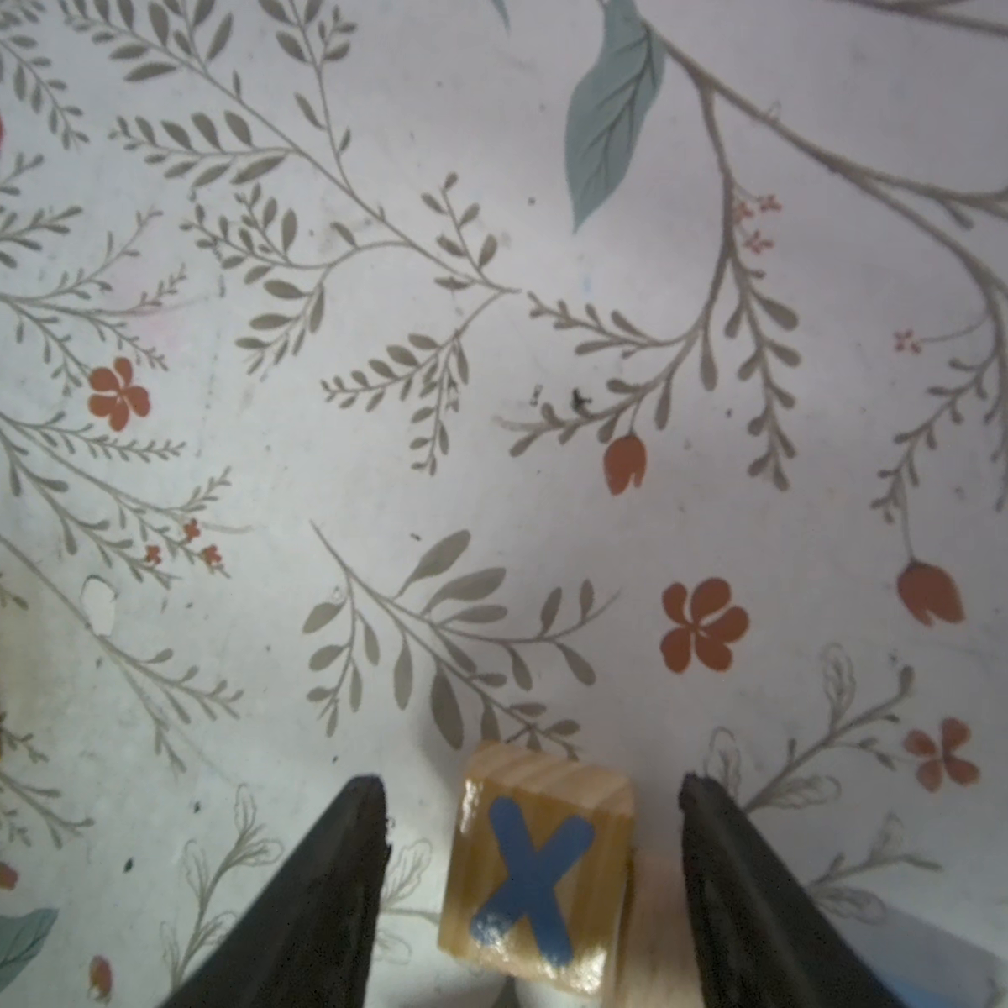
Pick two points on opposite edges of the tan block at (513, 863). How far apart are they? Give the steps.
True size ≈ 3.0 cm
Opposite edges: (452, 851), (626, 886)
Apparent size = √((626 - 452)² + (886 - 851)²) = 177 px
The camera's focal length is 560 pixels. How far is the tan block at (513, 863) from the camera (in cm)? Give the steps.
Distance from the camera = focal length · true size / apparent size = 560 · 3.0 / 177 = 9.5 cm
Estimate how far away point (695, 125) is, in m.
0.10
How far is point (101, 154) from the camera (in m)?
0.12
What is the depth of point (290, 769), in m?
0.12
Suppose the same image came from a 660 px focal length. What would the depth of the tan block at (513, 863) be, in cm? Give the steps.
Distance from the camera = focal length · true size / apparent size = 660 · 3.0 / 177 = 11.2 cm
